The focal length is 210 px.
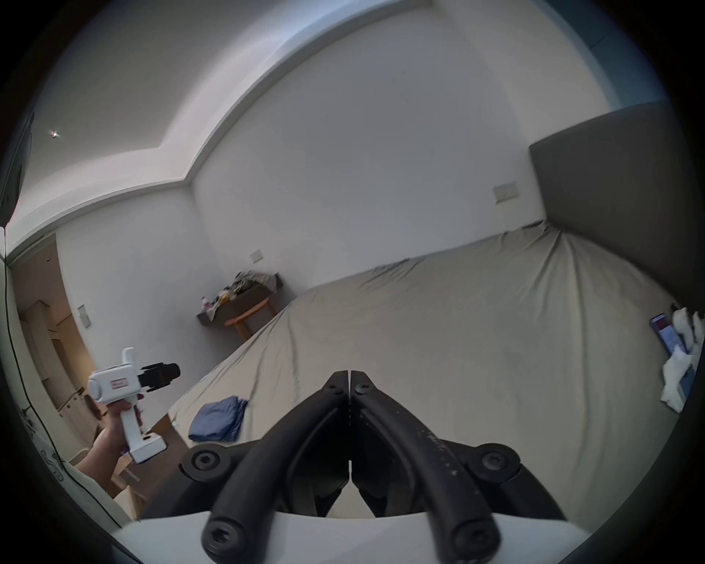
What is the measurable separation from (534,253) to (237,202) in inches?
94.23

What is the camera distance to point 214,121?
4.747 ft

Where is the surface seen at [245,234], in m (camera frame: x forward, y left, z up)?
(1.945, 1.115, 0.503)

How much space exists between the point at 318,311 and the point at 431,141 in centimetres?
128.3

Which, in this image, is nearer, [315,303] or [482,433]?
[482,433]

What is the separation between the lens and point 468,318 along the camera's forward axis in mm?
573

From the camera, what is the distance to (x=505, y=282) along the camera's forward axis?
0.640m

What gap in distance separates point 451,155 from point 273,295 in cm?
183.4

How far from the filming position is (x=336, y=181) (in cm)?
140.9

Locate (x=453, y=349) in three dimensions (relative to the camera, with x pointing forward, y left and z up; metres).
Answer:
(0.493, -0.266, -0.175)

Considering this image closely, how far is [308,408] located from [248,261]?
231.0 cm

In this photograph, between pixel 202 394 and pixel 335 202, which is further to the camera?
pixel 335 202

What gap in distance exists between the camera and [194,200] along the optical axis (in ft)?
6.854

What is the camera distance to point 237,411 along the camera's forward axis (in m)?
0.526

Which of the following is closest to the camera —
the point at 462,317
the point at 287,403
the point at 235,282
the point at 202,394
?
the point at 287,403

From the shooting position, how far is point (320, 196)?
149.9 centimetres

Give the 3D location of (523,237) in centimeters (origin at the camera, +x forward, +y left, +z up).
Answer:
(91.1, -97.8, 26.0)

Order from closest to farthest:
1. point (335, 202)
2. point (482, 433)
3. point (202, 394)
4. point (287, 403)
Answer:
point (482, 433)
point (287, 403)
point (202, 394)
point (335, 202)

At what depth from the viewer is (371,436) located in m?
0.066

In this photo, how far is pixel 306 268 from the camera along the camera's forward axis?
5.984ft

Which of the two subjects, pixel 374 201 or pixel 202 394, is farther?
pixel 374 201

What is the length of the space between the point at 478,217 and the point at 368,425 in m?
1.433

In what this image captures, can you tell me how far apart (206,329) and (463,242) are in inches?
106.46
